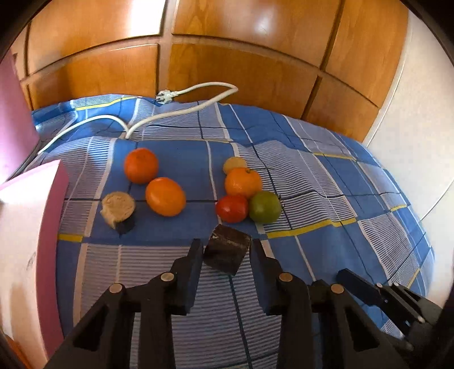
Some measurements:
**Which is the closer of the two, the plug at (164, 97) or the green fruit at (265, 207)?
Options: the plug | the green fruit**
the green fruit

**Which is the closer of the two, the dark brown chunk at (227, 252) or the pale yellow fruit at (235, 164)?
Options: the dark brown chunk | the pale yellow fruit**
the dark brown chunk

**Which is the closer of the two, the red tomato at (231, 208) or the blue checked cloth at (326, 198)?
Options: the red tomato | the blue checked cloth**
the red tomato

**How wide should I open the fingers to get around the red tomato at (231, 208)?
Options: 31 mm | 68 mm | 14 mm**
31 mm

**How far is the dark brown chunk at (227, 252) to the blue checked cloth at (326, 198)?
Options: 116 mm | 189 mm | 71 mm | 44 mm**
189 mm

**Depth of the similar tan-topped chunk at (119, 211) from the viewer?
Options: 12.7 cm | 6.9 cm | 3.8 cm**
12.7 cm

